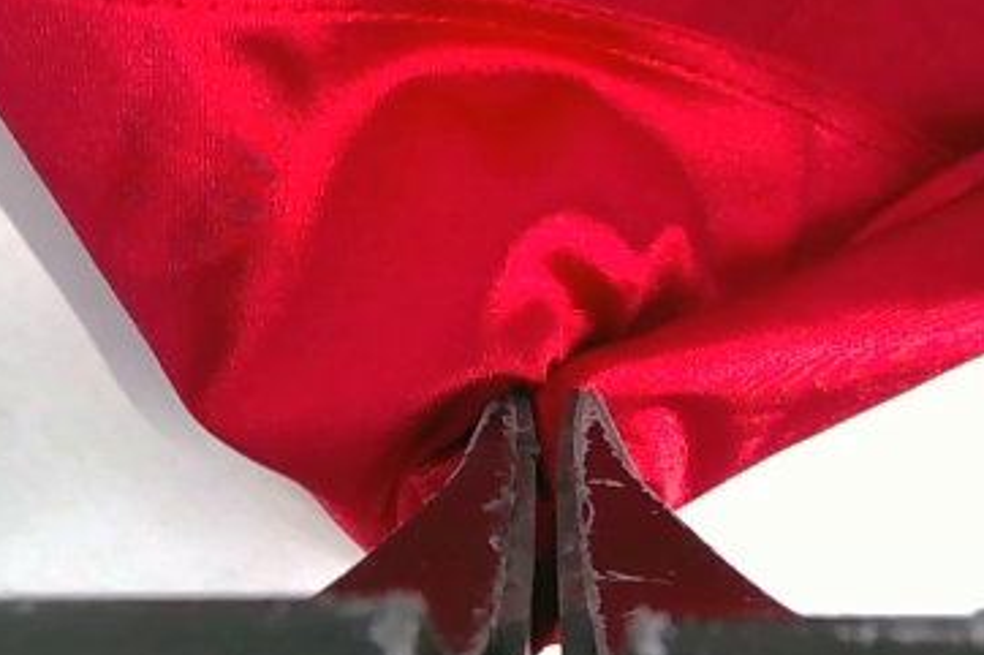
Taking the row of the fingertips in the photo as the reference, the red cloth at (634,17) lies above it.
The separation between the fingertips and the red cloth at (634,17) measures 6 cm.
